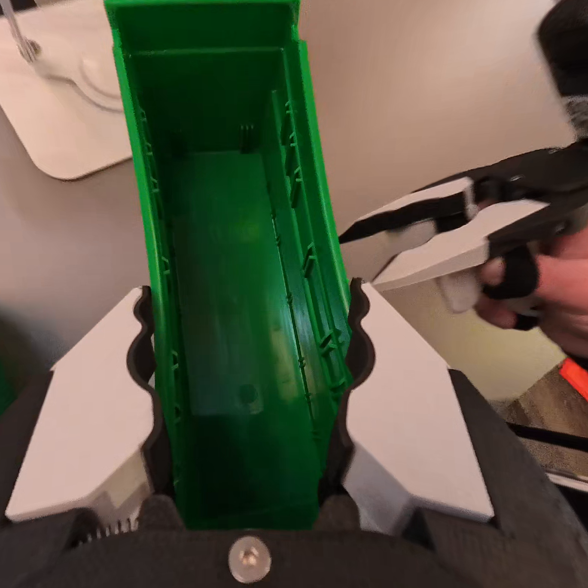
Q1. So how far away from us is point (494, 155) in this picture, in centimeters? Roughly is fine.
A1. ~52 cm

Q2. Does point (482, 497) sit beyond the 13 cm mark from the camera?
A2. nope

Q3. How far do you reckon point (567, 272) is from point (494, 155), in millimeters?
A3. ~357 mm

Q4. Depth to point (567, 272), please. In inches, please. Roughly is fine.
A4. ~9 in

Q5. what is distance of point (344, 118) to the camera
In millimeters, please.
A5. ~444 mm

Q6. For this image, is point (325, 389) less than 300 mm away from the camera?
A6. yep

